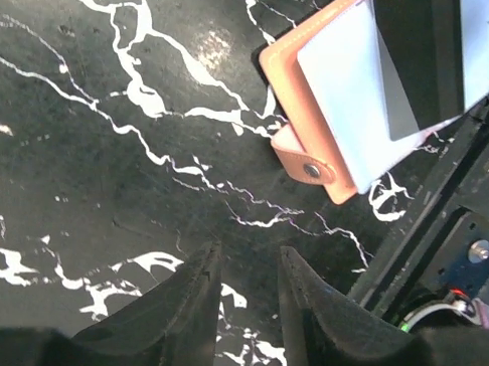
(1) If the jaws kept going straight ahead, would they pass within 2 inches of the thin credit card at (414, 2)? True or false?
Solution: False
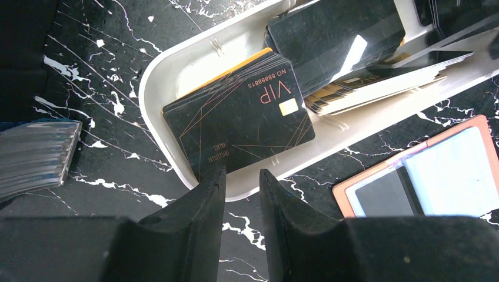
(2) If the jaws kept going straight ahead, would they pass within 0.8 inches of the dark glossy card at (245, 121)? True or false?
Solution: True
